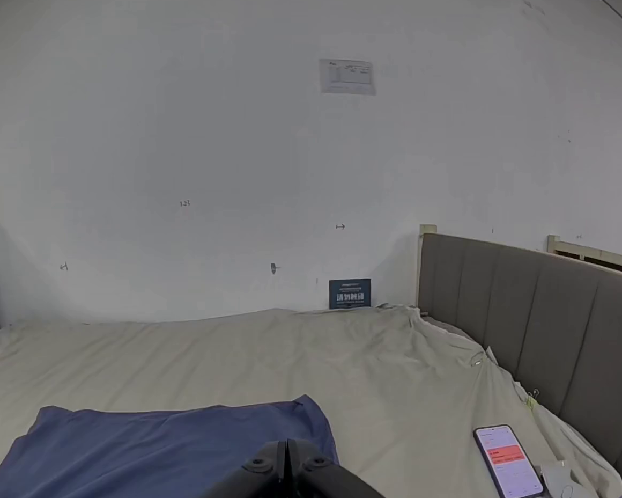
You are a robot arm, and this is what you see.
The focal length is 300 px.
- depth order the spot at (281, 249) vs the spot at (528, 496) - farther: The spot at (281, 249)
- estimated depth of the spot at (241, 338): 898 mm
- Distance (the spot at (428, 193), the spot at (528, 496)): 1149 mm
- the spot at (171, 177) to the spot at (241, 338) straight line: 701 mm
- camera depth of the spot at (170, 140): 1106 mm
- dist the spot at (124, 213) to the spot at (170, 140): 352 mm
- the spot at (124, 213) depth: 1110 mm
